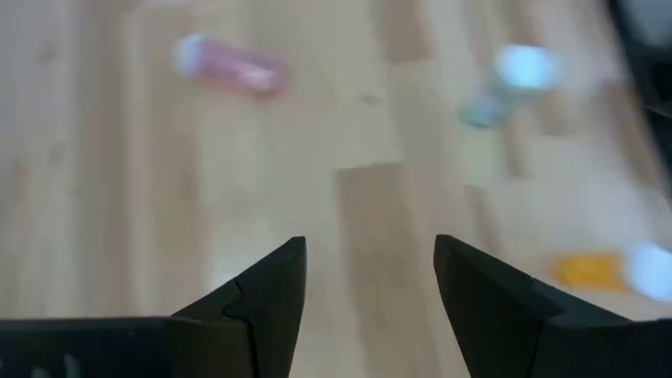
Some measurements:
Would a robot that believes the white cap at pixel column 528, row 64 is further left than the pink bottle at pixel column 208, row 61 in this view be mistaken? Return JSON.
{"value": "yes"}
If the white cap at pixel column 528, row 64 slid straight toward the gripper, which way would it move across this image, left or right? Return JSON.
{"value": "left"}
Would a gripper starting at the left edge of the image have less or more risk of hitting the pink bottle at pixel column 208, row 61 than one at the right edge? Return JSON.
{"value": "more"}
